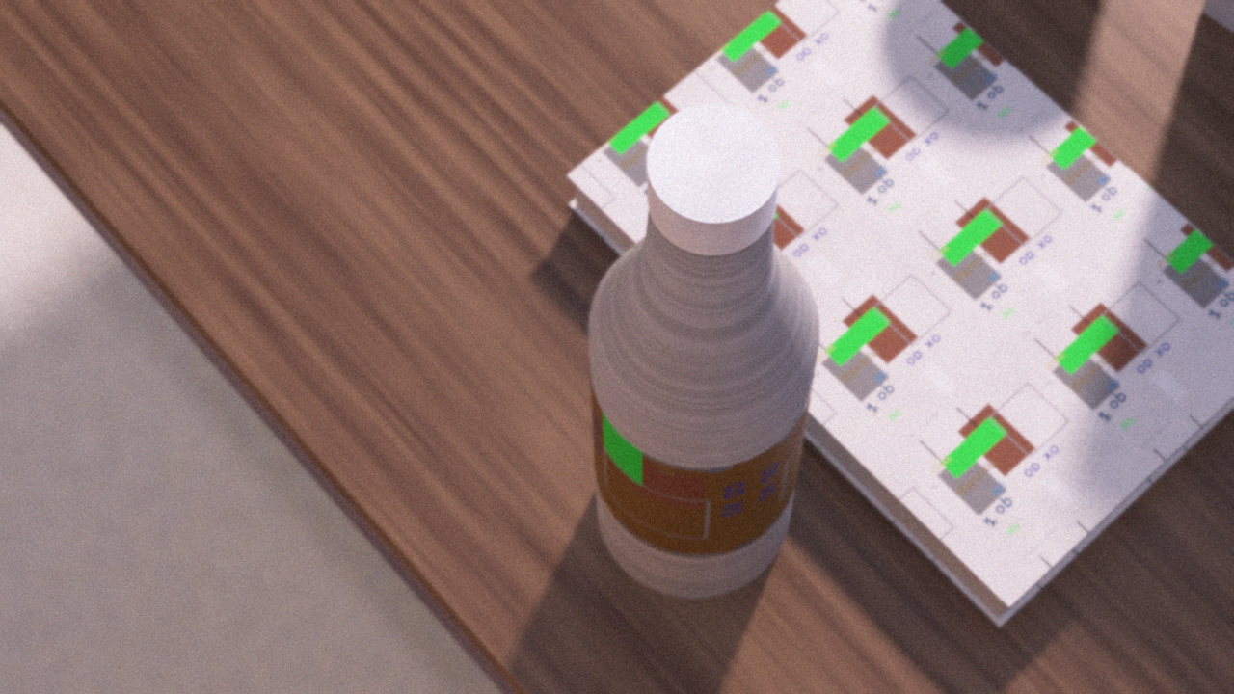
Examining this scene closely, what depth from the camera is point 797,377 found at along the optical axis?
61.9 cm

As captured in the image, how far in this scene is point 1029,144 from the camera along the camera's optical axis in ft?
2.563

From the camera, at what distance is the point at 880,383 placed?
749 mm

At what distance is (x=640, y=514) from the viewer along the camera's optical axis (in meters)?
0.688

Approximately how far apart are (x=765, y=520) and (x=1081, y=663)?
114mm

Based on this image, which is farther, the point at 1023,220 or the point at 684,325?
the point at 1023,220

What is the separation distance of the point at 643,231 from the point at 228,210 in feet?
0.455

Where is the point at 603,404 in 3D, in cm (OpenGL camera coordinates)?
(-0.4, -1.5, -64.0)

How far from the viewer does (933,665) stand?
0.736 meters

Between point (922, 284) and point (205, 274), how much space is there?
0.755ft

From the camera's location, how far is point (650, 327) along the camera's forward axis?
597 millimetres

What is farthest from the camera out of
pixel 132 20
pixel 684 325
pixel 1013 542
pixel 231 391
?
pixel 231 391

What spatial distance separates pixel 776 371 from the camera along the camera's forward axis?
610mm

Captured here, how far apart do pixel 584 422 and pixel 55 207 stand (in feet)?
2.755

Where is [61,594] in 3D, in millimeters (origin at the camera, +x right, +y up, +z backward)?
(-326, -145, -1428)

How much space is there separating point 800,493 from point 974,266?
0.294 ft

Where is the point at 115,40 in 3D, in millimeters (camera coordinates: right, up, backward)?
(-170, 104, -824)

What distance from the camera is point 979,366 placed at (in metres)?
0.751

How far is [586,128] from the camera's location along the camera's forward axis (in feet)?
2.655

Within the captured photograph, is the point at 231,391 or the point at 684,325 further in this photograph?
the point at 231,391

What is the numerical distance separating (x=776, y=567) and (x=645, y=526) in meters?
0.069

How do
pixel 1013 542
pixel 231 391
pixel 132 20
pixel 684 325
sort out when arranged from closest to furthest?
pixel 684 325, pixel 1013 542, pixel 132 20, pixel 231 391

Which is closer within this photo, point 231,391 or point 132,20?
point 132,20
